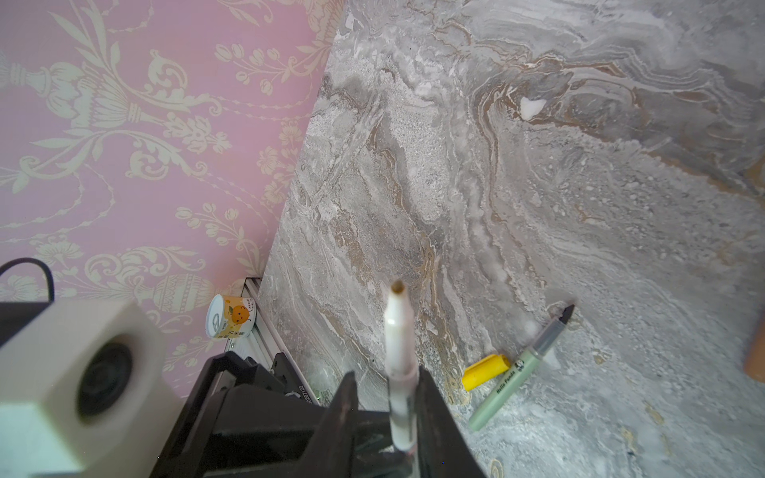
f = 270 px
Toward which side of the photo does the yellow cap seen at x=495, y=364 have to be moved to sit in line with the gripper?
left
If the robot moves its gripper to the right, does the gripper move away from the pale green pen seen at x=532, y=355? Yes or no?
no
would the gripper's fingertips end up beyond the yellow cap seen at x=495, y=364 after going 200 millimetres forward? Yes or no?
yes
